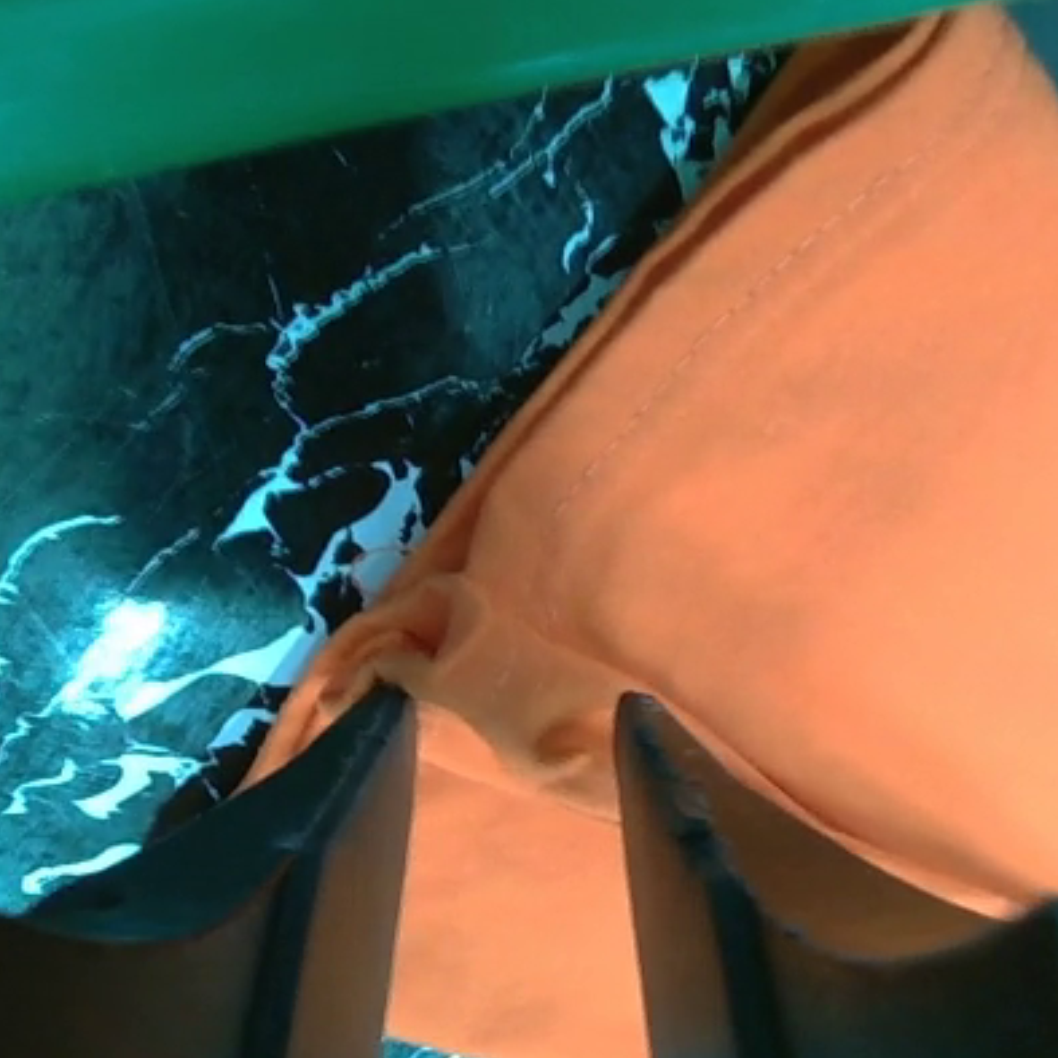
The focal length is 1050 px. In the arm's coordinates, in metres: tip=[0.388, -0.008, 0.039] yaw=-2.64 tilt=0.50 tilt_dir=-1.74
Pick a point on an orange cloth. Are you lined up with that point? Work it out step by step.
Orange cloth: at (903, 482)
Going straight down, the gripper lands at: (499, 693)
Error right in the image ≈ 0.076 m
Error up in the image ≈ 0.020 m
Image right, in the arm's axes = (cos(yaw), sin(yaw)) = (cos(-2.64), sin(-2.64)) = (-0.877, -0.481)
Image up, in the arm's axes = (-sin(yaw), cos(yaw)) = (0.481, -0.877)
Move = error right * image right + error up * image up = 0.076 * (-0.877, -0.481) + 0.020 * (0.481, -0.877) = (-0.057, -0.054) m
Goal = tip + move = (0.388, -0.008) + (-0.057, -0.054) = (0.331, -0.062) m
Length of the move = sqrt((-0.057)^2 + (-0.054)^2) = 0.079 m
Lined up (within 0.02 m)? 0.079 >= 0.02, so no
